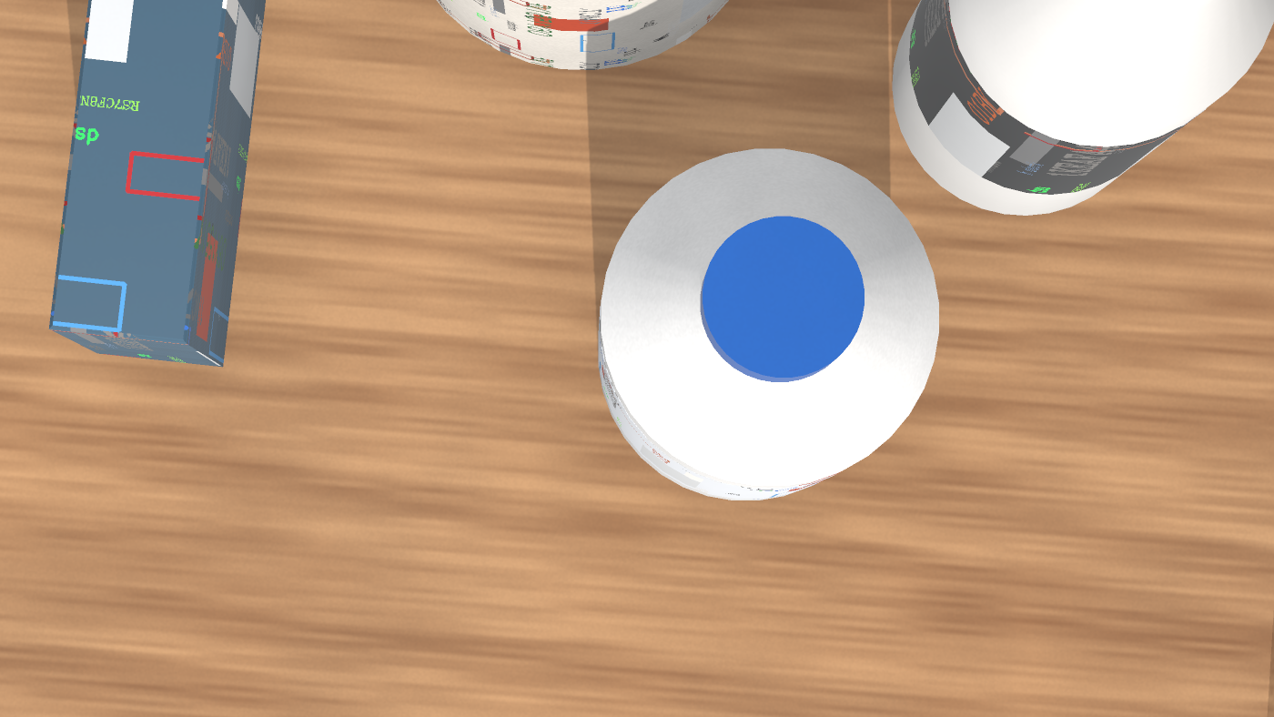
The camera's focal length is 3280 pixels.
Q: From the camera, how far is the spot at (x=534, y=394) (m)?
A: Approximately 0.745m.
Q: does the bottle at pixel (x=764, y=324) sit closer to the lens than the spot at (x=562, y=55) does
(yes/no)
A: Yes.
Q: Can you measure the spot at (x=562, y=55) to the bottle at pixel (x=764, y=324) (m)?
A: Approximately 0.142m.
